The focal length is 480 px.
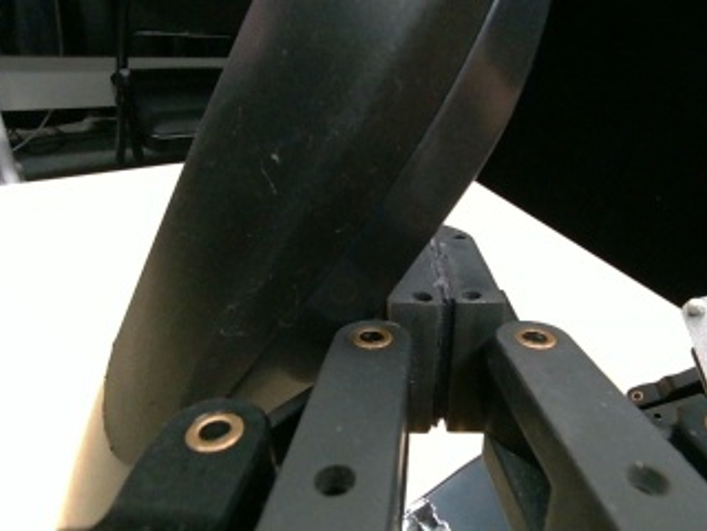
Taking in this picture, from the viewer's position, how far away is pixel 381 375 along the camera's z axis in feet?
0.221

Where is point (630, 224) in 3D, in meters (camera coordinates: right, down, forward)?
(0.584, -0.086, 0.962)

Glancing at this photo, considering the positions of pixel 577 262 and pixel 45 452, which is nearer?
pixel 45 452

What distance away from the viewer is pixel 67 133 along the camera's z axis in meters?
1.864

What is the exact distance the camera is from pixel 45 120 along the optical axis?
1677 mm

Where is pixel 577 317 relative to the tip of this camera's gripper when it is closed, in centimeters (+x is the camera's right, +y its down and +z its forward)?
(16.9, 4.1, 27.6)

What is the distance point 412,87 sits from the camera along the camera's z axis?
2.83 inches

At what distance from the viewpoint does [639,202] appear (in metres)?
0.935

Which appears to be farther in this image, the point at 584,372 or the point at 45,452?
the point at 45,452

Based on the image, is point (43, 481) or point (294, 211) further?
point (43, 481)

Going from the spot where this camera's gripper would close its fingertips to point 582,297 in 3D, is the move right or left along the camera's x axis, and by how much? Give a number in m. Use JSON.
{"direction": "right", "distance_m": 0.185}

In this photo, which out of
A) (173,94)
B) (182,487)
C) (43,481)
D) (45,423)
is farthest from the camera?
(173,94)

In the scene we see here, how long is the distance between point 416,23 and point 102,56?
1.957 m

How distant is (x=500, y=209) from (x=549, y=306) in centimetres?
16.7

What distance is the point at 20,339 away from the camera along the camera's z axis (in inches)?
11.82

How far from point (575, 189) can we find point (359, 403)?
1127mm

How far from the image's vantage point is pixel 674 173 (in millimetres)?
868

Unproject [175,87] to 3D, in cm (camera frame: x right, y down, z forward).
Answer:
(-45.3, -45.6, 126.7)

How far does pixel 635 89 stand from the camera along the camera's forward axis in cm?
89.4

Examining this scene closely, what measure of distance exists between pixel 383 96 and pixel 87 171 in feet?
6.081

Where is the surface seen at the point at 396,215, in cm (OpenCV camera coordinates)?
(0.7, -0.8, 7.8)

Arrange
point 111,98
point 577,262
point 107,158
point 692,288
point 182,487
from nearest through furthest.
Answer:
point 182,487
point 577,262
point 692,288
point 111,98
point 107,158

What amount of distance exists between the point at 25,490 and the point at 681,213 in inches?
40.74

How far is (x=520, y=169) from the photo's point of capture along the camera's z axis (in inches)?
45.88

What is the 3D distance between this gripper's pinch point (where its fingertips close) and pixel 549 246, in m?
0.408

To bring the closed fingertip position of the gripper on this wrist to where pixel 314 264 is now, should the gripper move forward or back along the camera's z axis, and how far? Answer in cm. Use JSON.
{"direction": "back", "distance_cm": 3.0}

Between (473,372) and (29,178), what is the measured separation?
184.4 centimetres
